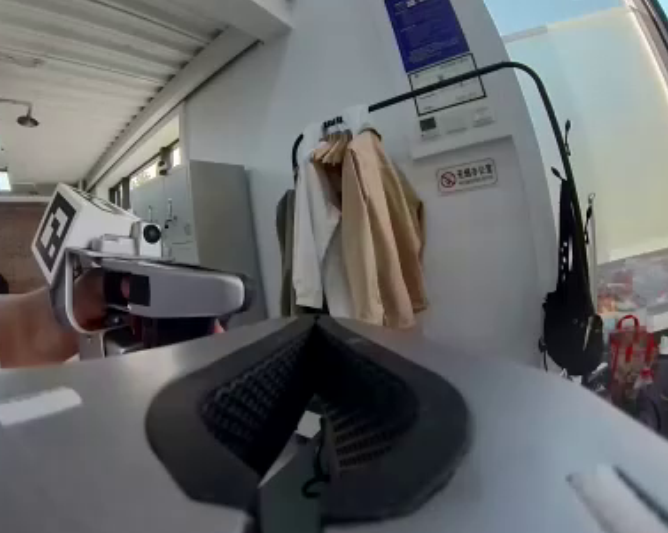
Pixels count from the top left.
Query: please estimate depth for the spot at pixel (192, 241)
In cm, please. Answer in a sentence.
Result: Seen from the camera, the spot at pixel (192, 241) lies at a depth of 133.2 cm.
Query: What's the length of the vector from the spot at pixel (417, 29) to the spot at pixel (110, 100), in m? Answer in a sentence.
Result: The distance from the spot at pixel (417, 29) to the spot at pixel (110, 100) is 2.859 m.
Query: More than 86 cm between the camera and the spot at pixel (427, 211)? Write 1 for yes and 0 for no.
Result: 1
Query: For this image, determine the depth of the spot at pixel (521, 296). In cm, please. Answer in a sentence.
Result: The z-distance from the camera to the spot at pixel (521, 296) is 101.9 cm.
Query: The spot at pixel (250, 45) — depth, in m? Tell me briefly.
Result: The depth of the spot at pixel (250, 45) is 1.381 m.
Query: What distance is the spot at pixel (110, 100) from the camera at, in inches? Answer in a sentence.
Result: The distance from the camera to the spot at pixel (110, 100) is 71.7 in.
